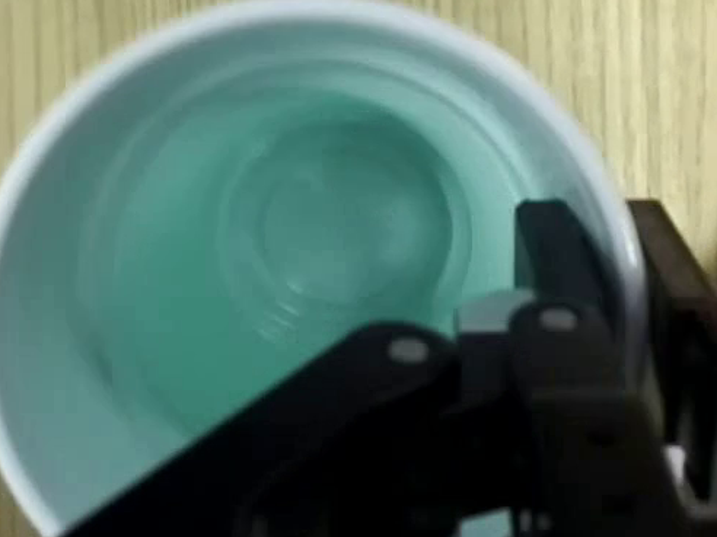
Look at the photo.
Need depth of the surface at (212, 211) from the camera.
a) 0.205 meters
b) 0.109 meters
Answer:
a
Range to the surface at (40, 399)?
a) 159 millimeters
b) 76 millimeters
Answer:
a
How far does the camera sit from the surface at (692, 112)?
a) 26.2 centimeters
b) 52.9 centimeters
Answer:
a
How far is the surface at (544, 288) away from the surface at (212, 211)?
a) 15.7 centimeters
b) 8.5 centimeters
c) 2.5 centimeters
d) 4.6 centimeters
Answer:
b
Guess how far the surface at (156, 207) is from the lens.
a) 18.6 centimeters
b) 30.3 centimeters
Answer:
a
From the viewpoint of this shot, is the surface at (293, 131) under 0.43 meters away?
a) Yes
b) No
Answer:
a
